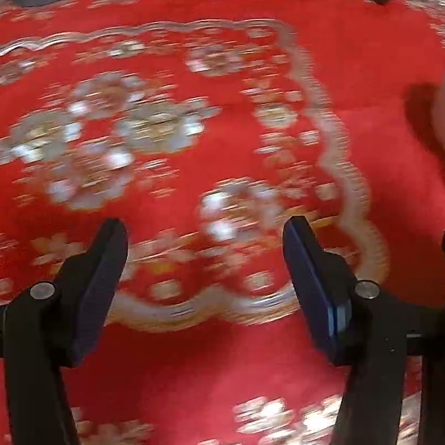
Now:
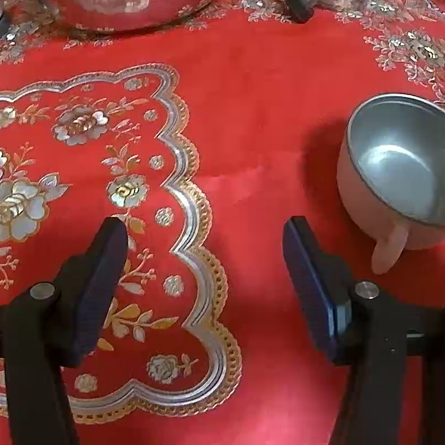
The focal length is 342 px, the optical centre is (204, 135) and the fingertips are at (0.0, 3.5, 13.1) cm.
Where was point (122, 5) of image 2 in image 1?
out of view
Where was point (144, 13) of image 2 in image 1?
out of view
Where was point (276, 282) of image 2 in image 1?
[402, 194]
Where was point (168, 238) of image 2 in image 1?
[316, 154]
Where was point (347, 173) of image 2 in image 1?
out of view
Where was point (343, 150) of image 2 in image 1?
[439, 102]
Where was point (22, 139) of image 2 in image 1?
[154, 68]
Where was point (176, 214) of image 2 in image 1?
[320, 136]
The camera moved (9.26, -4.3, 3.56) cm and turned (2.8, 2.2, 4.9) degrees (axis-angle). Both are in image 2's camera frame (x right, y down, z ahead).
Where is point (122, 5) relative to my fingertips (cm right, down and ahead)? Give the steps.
Same point in image 1: out of view, so can't triangulate
Estimated depth ≈ 30.1 cm
Right of the camera ≈ -7.8 cm
Down from the camera ≈ -12.3 cm
From the fingertips = (right, down, depth) - fingertips = (-7.8, -12.3, 30.1) - (0.0, 3.5, 13.1) = (-7.8, -15.8, 17.0) cm
Would the fingertips close on that exact spot? no
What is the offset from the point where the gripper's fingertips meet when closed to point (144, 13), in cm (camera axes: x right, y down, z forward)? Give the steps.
Same point in image 1: out of view, so can't triangulate
Estimated depth ≈ 31.9 cm
Right of the camera ≈ -5.9 cm
Down from the camera ≈ -12.0 cm
From the fingertips = (right, down, depth) - fingertips = (-5.9, -12.0, 31.9) - (0.0, 3.5, 13.1) = (-5.9, -15.5, 18.8) cm
Would the fingertips close on that exact spot? no
